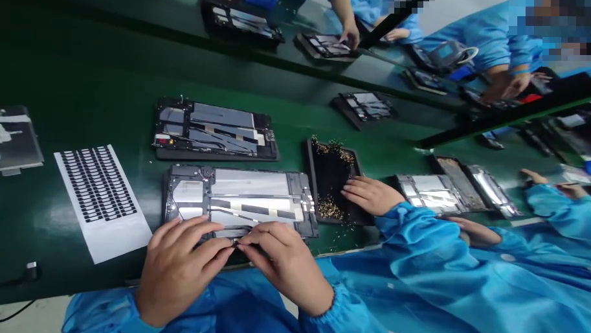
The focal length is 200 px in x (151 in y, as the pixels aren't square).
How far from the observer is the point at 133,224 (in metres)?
0.236

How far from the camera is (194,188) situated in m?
0.270

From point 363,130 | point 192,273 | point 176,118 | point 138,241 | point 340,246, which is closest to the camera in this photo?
point 192,273

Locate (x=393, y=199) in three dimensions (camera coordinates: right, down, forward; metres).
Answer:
(0.178, 0.085, 0.462)

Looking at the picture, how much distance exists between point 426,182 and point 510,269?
13.70 inches

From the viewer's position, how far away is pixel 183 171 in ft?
0.880

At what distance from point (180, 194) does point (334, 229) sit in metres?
0.308

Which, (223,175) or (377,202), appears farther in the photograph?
(377,202)

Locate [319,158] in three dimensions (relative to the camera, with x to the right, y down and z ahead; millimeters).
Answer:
(46, -24, 502)

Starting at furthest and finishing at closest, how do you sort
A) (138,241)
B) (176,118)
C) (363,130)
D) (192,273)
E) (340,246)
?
1. (363,130)
2. (340,246)
3. (176,118)
4. (138,241)
5. (192,273)

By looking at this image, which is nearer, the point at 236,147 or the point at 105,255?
the point at 105,255

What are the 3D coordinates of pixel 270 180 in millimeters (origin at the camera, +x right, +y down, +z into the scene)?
(-47, 33, 353)

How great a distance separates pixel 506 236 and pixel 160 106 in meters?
0.915

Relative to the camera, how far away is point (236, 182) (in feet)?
1.029

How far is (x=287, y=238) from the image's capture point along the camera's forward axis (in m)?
0.258

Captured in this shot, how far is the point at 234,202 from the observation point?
0.969 feet

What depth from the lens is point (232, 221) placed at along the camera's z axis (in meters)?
0.281

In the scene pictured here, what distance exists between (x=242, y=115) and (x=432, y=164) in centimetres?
69.2

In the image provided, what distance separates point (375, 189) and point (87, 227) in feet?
1.617

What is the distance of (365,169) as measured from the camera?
62.1 cm

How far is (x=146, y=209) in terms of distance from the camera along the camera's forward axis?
0.258m

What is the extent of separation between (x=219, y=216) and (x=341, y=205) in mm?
286
